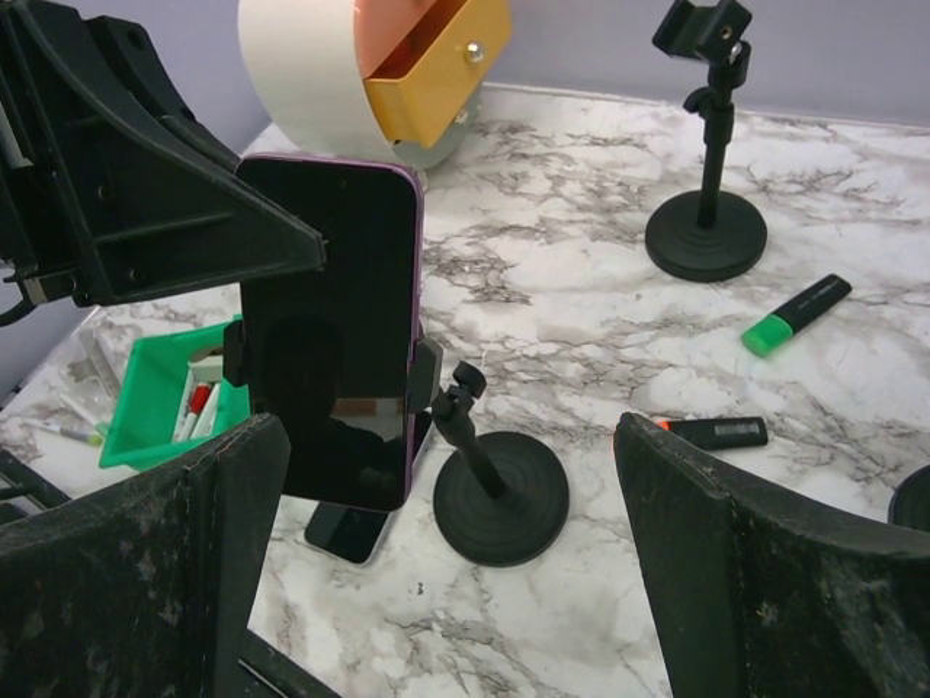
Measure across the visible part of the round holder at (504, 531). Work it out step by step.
Physical size ≈ 11.2 cm
Opposite edges: (433, 499), (568, 499)
Size in the image = 568 - 433 = 135 px
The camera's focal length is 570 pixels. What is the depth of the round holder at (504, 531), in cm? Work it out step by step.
Distance from the camera = focal length · physical size / size in the image = 570 · 11.2 / 135 = 47.3 cm
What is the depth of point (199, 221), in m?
0.204
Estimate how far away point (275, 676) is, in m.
0.442
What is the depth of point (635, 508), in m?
0.130
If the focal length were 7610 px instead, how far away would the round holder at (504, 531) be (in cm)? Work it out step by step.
Distance from the camera = focal length · physical size / size in the image = 7610 · 11.2 / 135 = 631.3 cm
